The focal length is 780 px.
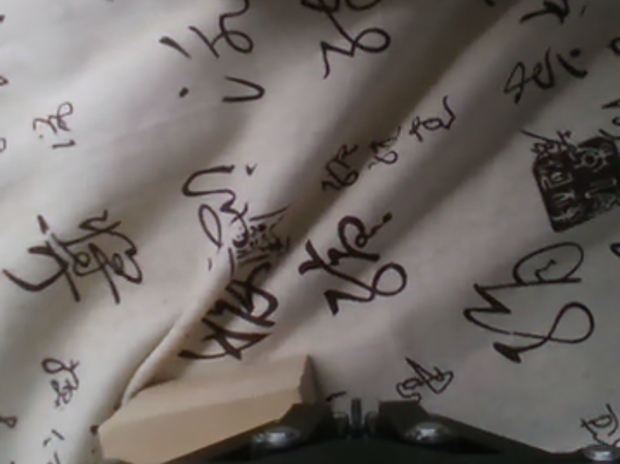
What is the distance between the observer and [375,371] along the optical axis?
0.993ft

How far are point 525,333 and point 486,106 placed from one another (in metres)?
0.091

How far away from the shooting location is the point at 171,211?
11.77 inches

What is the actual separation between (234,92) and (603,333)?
0.173 metres

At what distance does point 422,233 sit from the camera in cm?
30.0

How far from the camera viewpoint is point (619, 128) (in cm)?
30.1

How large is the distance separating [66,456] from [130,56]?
0.150 metres

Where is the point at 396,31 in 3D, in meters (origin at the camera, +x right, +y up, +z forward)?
(0.033, 0.077, 0.296)

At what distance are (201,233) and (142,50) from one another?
0.236 ft

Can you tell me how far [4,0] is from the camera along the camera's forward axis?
11.67 inches

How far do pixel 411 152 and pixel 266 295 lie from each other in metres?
0.078

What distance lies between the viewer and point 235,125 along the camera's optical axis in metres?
0.297

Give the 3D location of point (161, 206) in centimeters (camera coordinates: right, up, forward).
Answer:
(-5.6, 1.0, 29.9)

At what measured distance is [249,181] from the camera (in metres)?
0.299

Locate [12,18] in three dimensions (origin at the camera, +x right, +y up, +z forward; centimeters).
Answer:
(-11.0, 8.0, 29.7)

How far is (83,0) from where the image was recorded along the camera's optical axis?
0.296 metres

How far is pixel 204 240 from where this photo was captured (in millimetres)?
300

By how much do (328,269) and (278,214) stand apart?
2.9 centimetres
